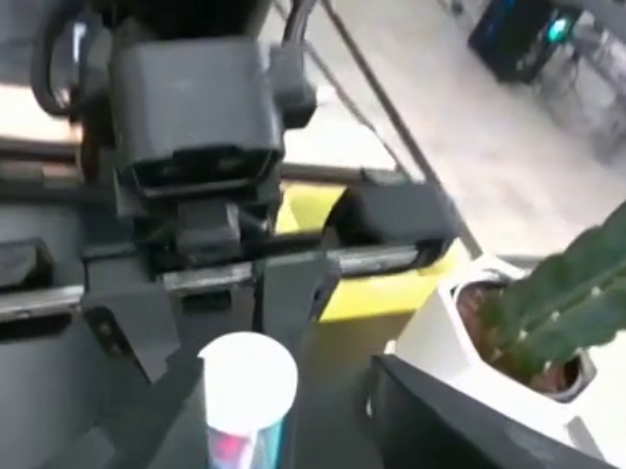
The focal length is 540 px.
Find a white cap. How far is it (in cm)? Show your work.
Pixel: (249, 364)
Opposite edges: (245, 333), (255, 431)
Span in pixels = sqrt((255 - 245)^2 + (431 - 333)^2) = 99 px
Physical span ≈ 2.4 cm
Distance = focal length * physical span / span in pixels = 540 * 2.4 / 99 = 13.1 cm
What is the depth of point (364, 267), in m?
0.208
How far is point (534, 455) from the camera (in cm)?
6.5
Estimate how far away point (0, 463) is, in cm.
36.9
